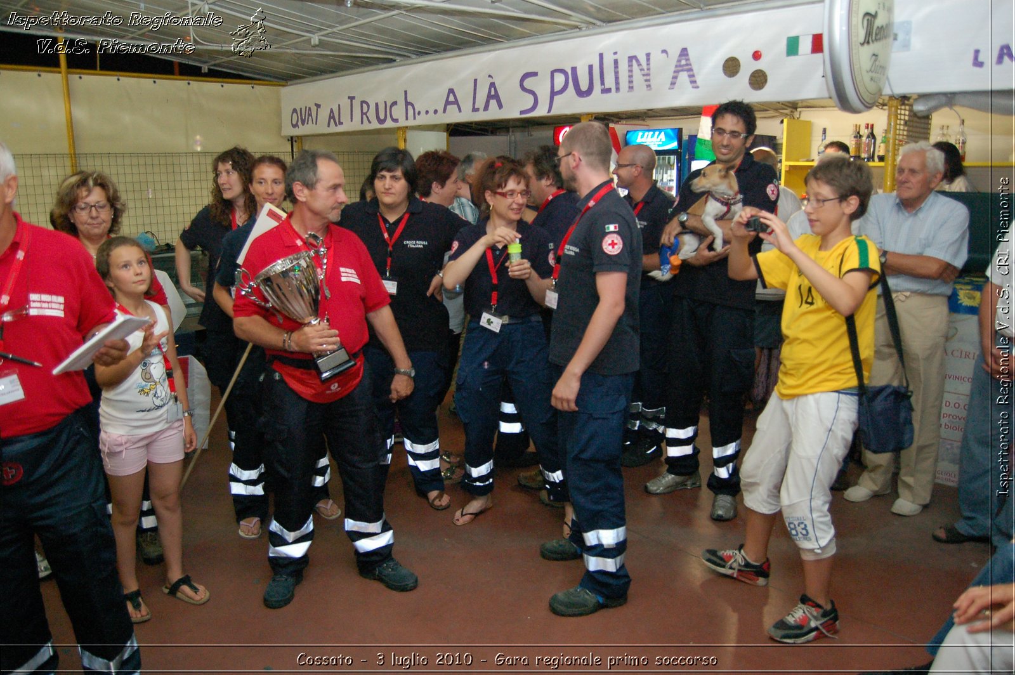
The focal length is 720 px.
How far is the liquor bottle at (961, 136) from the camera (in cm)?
576.0
